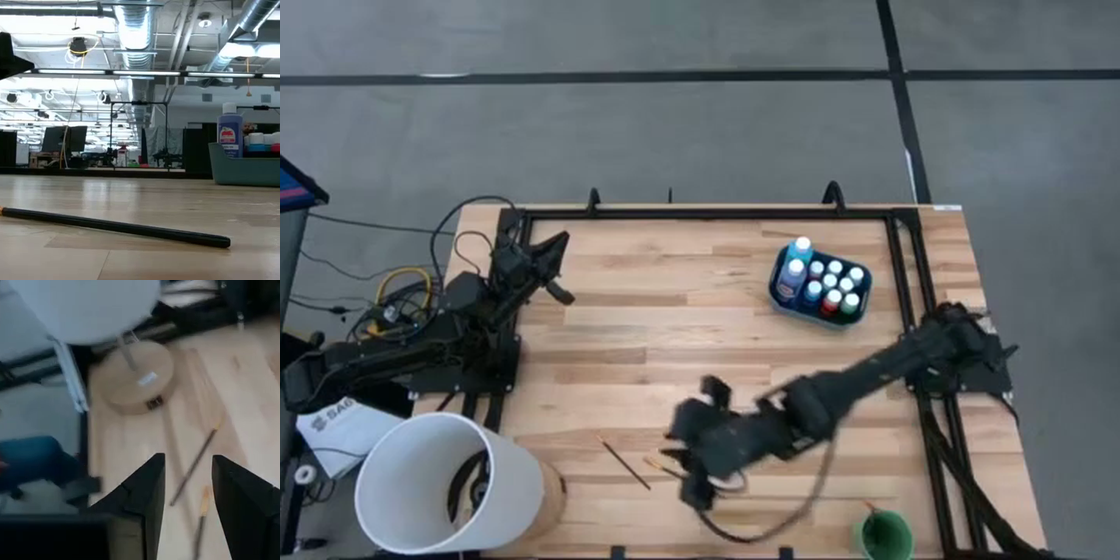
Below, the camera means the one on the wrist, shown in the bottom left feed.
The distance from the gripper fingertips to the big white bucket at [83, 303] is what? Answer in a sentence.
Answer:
The Euclidean distance from the gripper fingertips to the big white bucket at [83, 303] is 22.4 centimeters.
